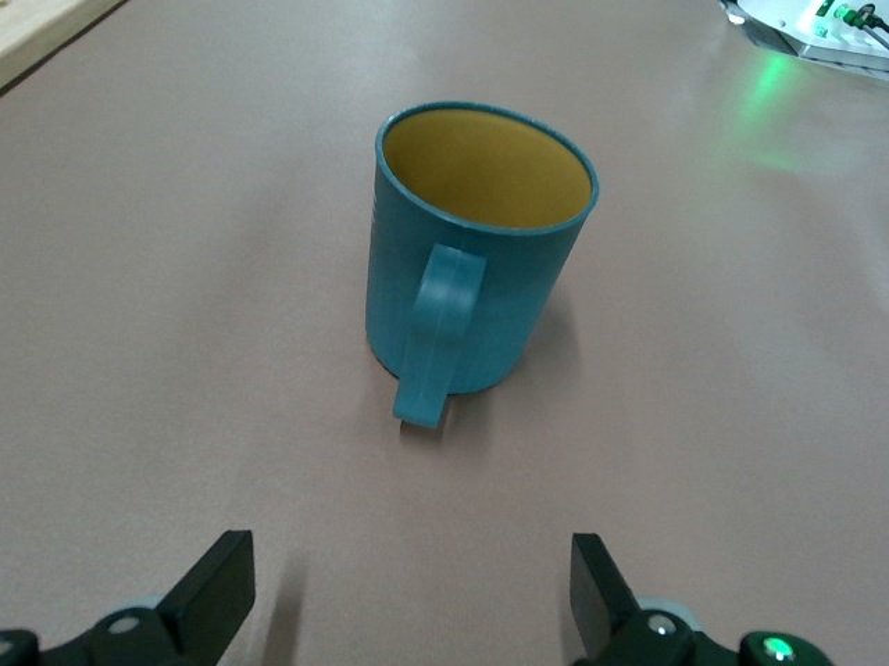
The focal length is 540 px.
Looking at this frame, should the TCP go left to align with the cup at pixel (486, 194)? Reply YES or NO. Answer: NO
